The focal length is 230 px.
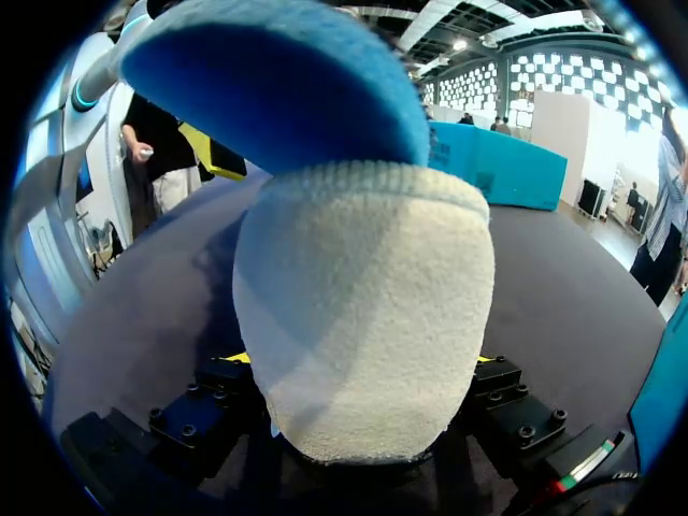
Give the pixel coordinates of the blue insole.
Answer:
[270,75]

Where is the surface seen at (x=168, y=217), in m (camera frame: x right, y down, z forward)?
(-0.412, -0.101, 0.352)

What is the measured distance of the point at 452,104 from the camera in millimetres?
5035

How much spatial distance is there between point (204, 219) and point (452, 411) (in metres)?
0.417

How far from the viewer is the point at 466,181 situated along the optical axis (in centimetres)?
35.0

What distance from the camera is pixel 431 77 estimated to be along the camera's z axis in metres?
4.903

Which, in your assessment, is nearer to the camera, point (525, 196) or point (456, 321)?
point (456, 321)

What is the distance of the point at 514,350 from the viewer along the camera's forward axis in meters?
0.129

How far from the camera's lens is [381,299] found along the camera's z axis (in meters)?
0.047

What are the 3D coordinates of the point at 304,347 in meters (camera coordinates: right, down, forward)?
(-0.013, 0.020, 0.050)

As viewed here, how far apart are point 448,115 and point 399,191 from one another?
6227 millimetres

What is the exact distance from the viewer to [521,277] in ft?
0.647

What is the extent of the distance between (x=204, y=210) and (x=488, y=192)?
54.4 centimetres

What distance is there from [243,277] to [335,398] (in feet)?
0.127

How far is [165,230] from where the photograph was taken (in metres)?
0.300

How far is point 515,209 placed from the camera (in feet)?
1.204

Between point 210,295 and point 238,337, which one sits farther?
point 210,295

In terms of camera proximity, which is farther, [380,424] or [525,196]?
[525,196]
